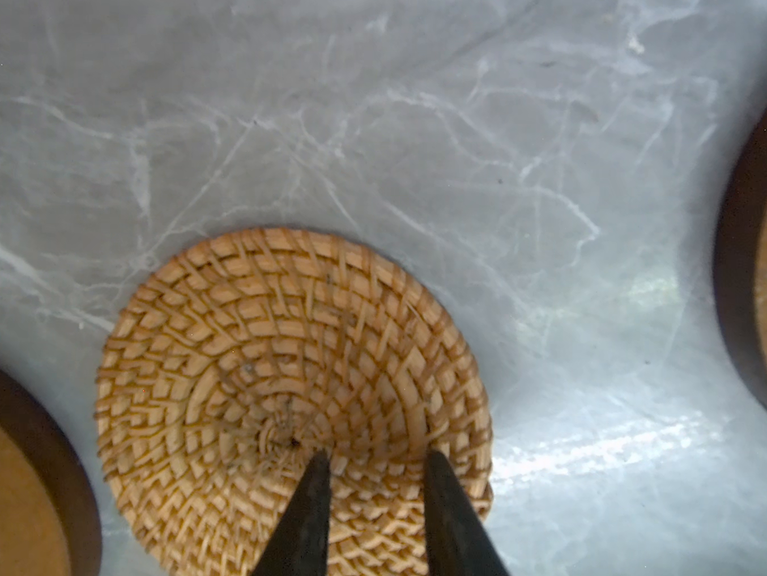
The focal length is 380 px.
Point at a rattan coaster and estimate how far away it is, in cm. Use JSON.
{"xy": [283, 347], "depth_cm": 9.5}
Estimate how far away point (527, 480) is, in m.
0.100
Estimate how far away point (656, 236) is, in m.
0.086
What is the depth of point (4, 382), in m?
0.110
